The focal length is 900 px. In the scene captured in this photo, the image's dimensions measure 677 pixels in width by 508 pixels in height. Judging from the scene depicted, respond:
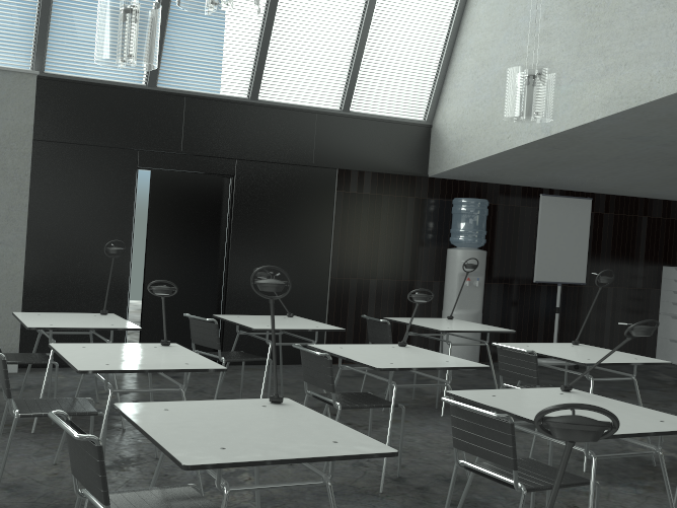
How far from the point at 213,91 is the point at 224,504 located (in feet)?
20.5

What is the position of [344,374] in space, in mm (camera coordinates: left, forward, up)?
(-52, 8510, -1141)

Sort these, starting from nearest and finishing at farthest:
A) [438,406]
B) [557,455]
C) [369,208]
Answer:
1. [557,455]
2. [438,406]
3. [369,208]

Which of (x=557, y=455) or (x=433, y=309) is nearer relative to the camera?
(x=557, y=455)

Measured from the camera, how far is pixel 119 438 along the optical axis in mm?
5493

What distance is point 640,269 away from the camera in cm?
1090

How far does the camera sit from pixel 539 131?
7913 mm

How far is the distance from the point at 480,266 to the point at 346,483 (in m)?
4.82

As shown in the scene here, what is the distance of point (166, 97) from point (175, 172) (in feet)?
2.32

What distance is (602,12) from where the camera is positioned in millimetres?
7317

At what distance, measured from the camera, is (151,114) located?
8.16m

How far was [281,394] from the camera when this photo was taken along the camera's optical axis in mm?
7164

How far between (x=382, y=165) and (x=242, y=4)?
17.6 ft

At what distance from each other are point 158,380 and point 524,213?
464 cm

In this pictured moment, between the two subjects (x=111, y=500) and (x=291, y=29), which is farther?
(x=291, y=29)

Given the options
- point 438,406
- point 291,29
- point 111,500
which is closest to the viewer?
point 111,500

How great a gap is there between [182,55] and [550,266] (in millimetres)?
4511

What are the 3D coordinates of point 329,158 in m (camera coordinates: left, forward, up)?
(0.09, 8.97, 0.95)

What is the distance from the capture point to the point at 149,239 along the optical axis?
7.98 meters

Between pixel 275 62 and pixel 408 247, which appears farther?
pixel 408 247

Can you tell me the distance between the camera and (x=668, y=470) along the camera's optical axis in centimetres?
550

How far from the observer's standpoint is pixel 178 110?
8274 millimetres

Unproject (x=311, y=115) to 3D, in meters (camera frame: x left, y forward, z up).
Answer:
(0.27, 8.87, 1.37)
